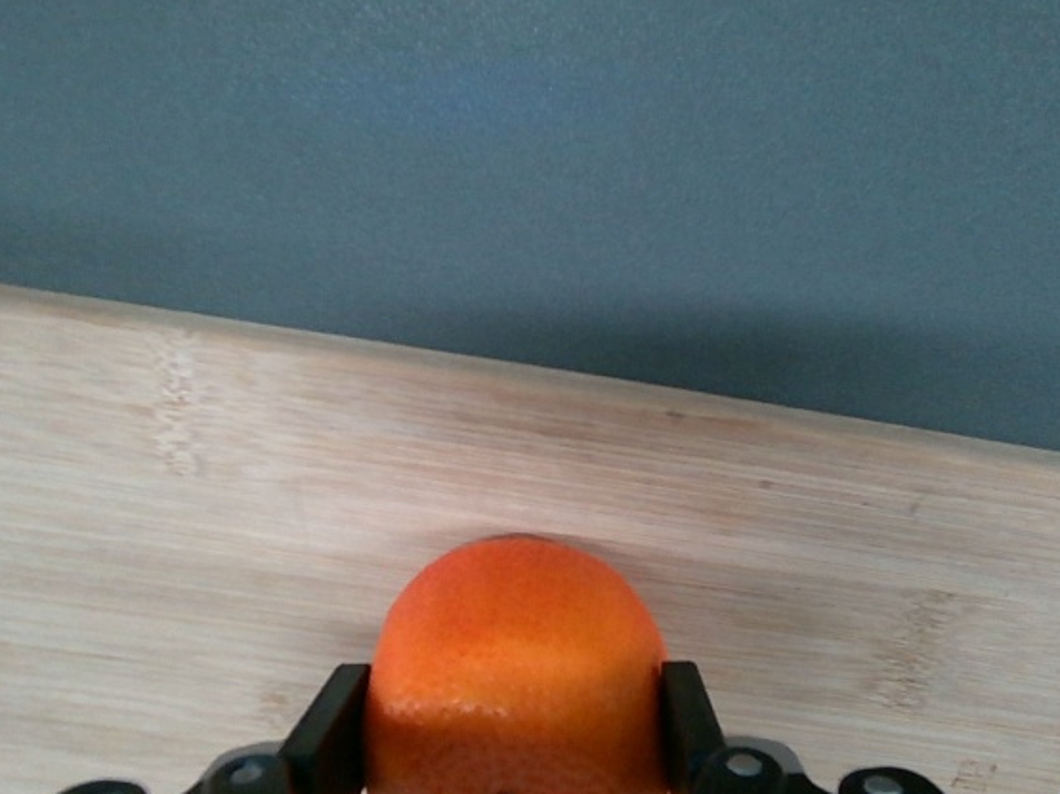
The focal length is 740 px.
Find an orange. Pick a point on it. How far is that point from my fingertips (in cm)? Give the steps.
Where the fingertips would meet: pixel (518, 728), depth ≈ 16.4 cm
Orange: pixel (512, 709), depth ≈ 13.1 cm
Ahead = object depth - fingertip depth = 13.1 - 16.4 = -3.3 cm
Right of the fingertips ≈ 0.1 cm
Down from the fingertips ≈ -1.6 cm
Distance = sqrt(ahead^2 + right^2 + down^2) = sqrt((-3.3)^2 + 0.1^2 + (-1.6)^2) = 3.7 cm
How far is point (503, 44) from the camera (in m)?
0.150
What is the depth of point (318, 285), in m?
0.169
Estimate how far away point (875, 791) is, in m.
0.103
